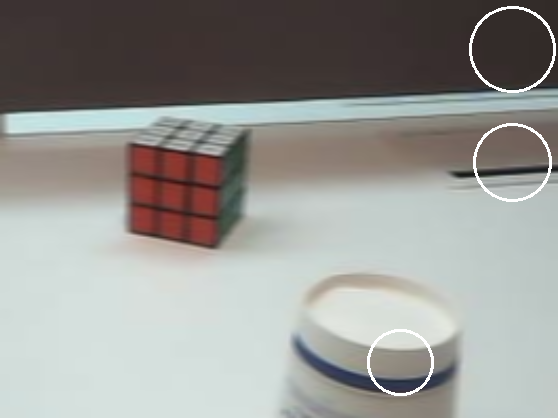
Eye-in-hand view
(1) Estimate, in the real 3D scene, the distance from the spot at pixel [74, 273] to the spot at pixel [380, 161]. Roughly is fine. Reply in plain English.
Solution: That's roughly 11 inches.
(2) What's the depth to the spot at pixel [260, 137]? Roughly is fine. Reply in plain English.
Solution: Roughly 28 inches.
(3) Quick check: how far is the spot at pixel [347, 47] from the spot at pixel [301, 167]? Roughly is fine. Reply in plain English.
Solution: roughly 5 inches
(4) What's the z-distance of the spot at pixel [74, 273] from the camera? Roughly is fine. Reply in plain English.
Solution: About 19 inches from the camera.
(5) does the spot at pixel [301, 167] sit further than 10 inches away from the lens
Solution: yes
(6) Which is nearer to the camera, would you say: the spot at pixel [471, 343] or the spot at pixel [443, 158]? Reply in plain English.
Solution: The closer one is the spot at pixel [471, 343].
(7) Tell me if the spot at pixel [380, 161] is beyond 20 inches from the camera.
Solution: yes
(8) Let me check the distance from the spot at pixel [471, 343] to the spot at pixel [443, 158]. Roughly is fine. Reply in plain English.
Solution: Estimated: 10 inches.
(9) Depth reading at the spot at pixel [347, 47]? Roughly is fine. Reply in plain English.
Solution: I'd say 29 inches.
